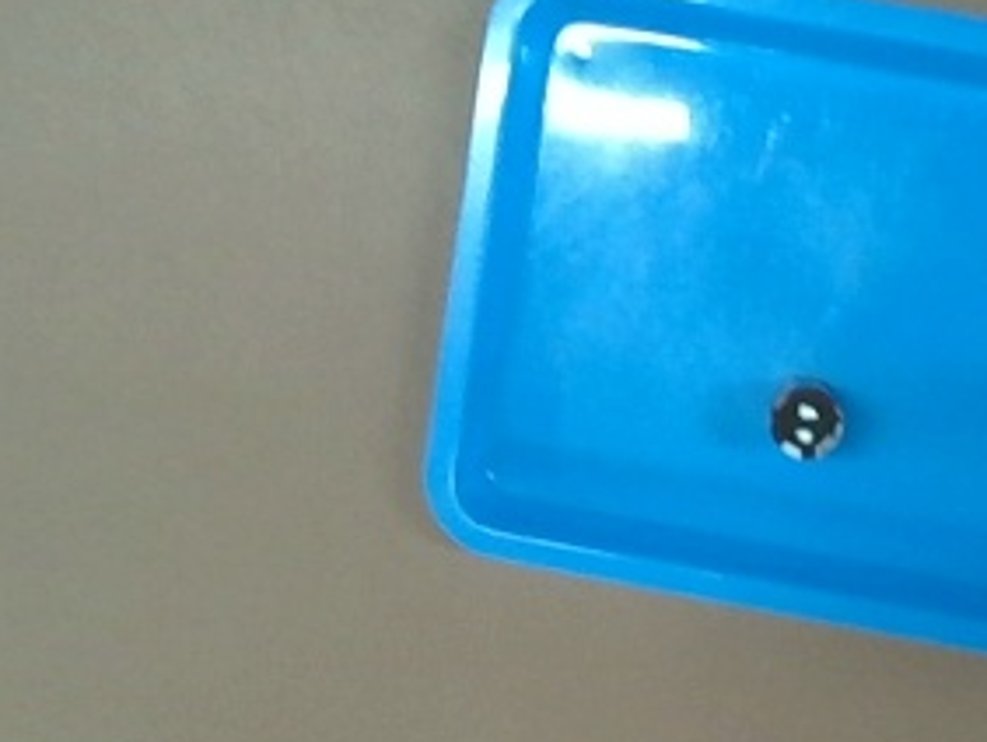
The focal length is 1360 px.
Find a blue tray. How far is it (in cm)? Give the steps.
Pixel: (593, 316)
Edges: (784, 615), (899, 10)
Span in pixels = sqrt((899 - 784)^2 + (615 - 10)^2) = 616 px
Actual span: about 26.5 cm
Depth = focal length * actual span / span in pixels = 1360 * 26.5 / 616 = 58.5 cm
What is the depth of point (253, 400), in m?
0.64
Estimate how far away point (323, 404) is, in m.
0.64
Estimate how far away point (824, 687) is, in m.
0.65
